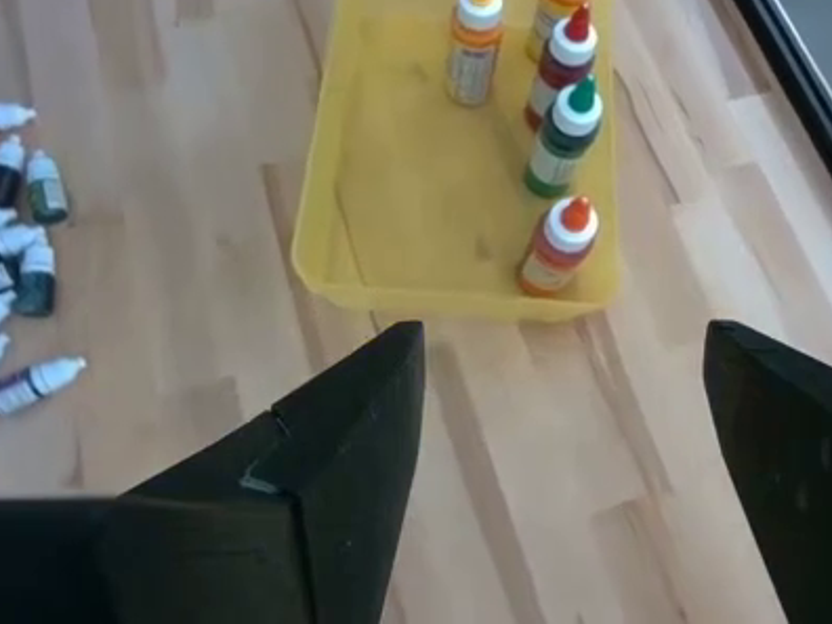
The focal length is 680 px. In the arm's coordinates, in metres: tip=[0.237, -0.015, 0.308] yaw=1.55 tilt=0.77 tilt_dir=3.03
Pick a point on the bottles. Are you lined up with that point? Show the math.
Bottles: pixel (562, 99)
Going straight down, the gripper lands at: (486, 484)
Offset right in the image ≈ 0.036 m
Offset up in the image ≈ 0.207 m
Image right, in the arm's axes = (cos(yaw), sin(yaw)) = (cos(1.55), sin(1.55)) = (0.021, 1.000)
Image up, in the arm's axes = (-sin(yaw), cos(yaw)) = (-1.000, 0.021)
Move = offset right × image right + offset up × image up = 0.036 × (0.021, 1.000) + 0.207 × (-1.000, 0.021) = (-0.206, 0.040) m
New position = tip + move = (0.237, -0.015) + (-0.206, 0.040) = (0.031, 0.025) m
Distance to move = √((-0.206)² + 0.040²) = 0.210 m
Lined up (within 0.02 m)? 0.210 ≥ 0.02, so no
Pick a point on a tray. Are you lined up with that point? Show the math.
Tray: pixel (414, 183)
Going straight down, the gripper lands at: (486, 484)
Offset right in the image ≈ -0.053 m
Offset up in the image ≈ 0.195 m
Image right, in the arm's axes = (cos(yaw), sin(yaw)) = (cos(1.55), sin(1.55)) = (0.021, 1.000)
Image up, in the arm's axes = (-sin(yaw), cos(yaw)) = (-1.000, 0.021)
Move = offset right × image right + offset up × image up = -0.053 × (0.021, 1.000) + 0.195 × (-1.000, 0.021) = (-0.196, -0.049) m
New position = tip + move = (0.237, -0.015) + (-0.196, -0.049) = (0.041, -0.064) m
Distance to move = √((-0.196)² + (-0.049)²) = 0.202 m
Lined up (within 0.02 m)? 0.202 ≥ 0.02, so no
